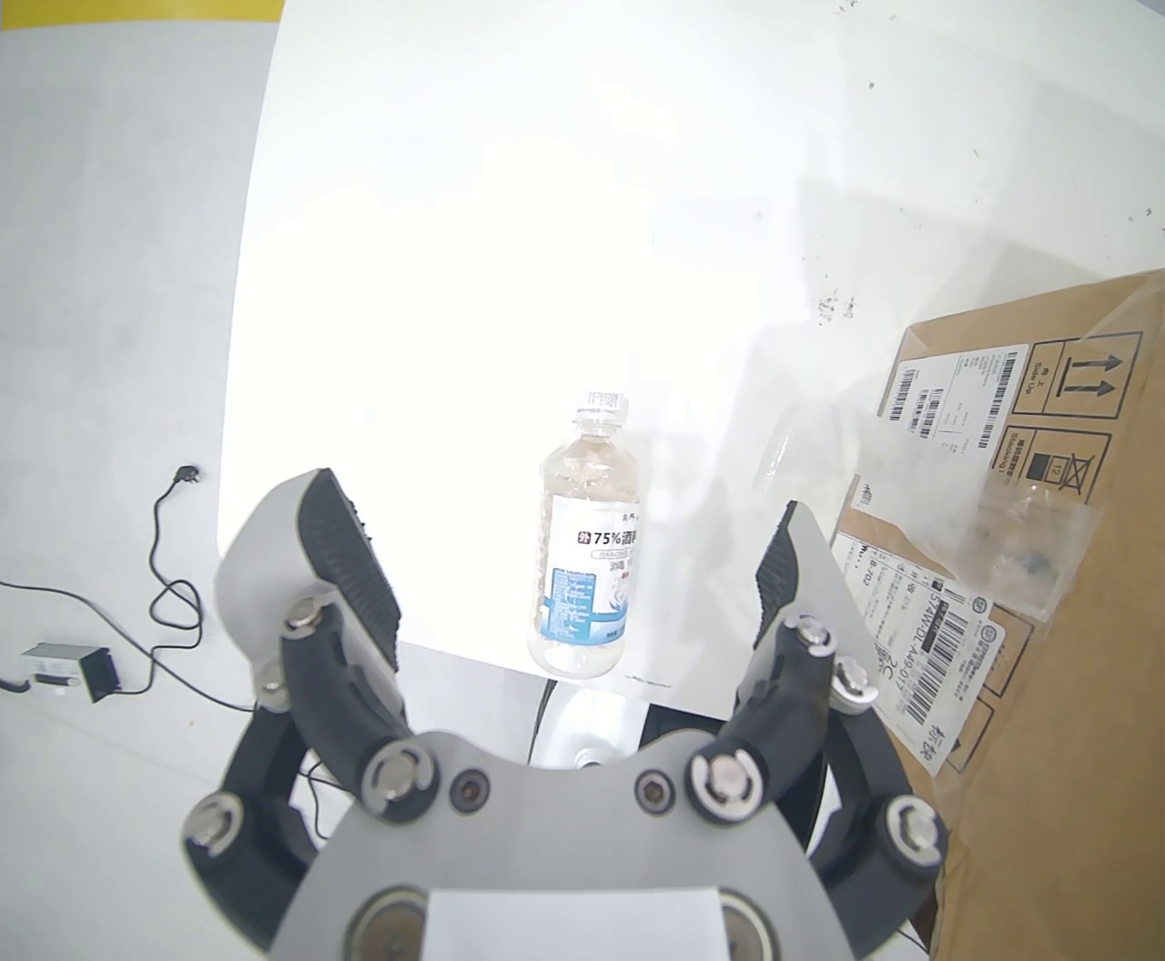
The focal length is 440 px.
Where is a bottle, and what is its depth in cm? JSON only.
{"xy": [588, 479], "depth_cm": 25.8}
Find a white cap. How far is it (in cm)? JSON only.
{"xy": [596, 405], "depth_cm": 26.1}
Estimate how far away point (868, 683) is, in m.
0.088
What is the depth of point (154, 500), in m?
1.015
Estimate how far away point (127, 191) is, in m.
0.901
